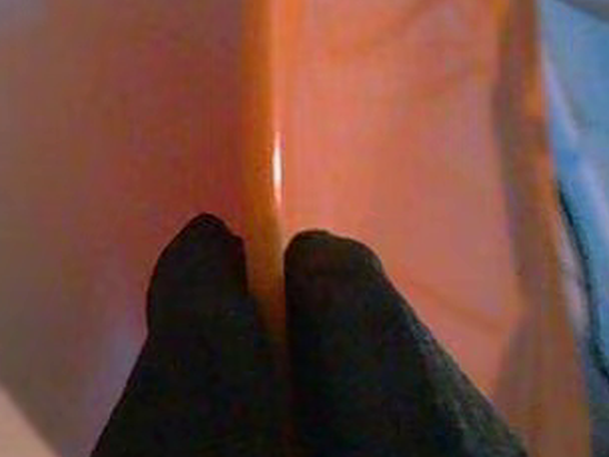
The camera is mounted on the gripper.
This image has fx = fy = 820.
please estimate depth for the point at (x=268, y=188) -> 3.3 in
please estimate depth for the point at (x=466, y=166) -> 7.7 in
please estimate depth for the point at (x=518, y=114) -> 8.6 in
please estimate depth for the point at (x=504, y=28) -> 8.3 in
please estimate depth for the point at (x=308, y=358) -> 3.0 in
